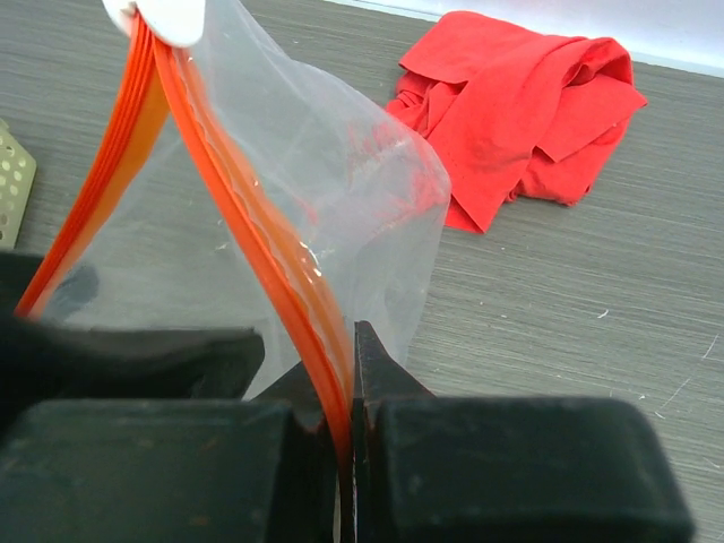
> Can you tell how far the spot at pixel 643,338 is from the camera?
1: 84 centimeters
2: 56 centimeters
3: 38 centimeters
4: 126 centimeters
3
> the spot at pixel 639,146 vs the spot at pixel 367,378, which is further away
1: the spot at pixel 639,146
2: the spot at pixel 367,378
1
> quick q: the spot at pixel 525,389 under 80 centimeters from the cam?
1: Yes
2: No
1
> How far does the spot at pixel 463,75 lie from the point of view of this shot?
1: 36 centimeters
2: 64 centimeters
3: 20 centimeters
1
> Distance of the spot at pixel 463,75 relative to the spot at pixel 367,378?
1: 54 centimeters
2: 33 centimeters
2
